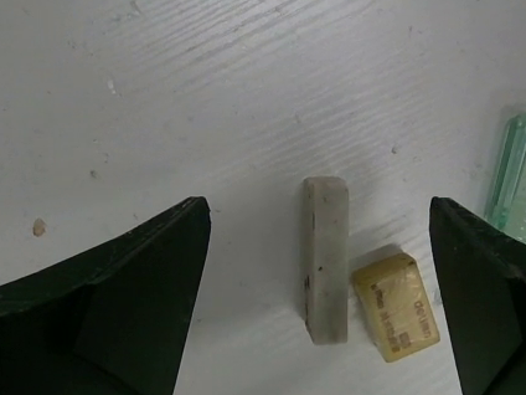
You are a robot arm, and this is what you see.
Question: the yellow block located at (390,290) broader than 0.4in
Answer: yes

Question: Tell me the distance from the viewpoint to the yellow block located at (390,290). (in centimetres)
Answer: approx. 17.1cm

